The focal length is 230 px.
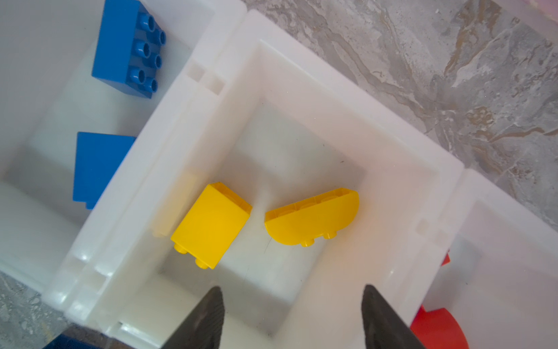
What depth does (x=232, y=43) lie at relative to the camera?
97 mm

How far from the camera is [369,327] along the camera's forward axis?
0.085m

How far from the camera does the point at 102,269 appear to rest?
0.314 ft

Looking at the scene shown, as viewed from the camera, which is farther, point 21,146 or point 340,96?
point 21,146

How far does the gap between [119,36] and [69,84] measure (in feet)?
0.210

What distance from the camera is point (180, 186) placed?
0.107 meters

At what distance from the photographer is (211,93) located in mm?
97

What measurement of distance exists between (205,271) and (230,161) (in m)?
0.078

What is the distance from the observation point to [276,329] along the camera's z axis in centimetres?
17.8

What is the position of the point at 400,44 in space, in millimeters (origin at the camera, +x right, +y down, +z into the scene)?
(101, -101, 183)

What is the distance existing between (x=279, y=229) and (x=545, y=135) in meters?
0.252

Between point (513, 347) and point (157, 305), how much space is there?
228mm

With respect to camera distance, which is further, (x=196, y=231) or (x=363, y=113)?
(x=196, y=231)

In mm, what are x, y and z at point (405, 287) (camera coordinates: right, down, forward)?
(58, 48, 103)

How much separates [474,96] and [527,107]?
5.3cm

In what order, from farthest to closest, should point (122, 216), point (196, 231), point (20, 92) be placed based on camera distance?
point (20, 92) > point (196, 231) > point (122, 216)

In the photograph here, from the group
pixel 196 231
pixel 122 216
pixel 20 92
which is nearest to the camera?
pixel 122 216

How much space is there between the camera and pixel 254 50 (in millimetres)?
98

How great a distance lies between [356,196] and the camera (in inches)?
5.82

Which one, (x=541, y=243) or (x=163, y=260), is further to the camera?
(x=163, y=260)

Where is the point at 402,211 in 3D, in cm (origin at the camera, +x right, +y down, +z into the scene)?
(6.4, 1.7, 11.5)

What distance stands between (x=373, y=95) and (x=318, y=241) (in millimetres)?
119

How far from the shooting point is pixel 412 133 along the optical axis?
0.103m
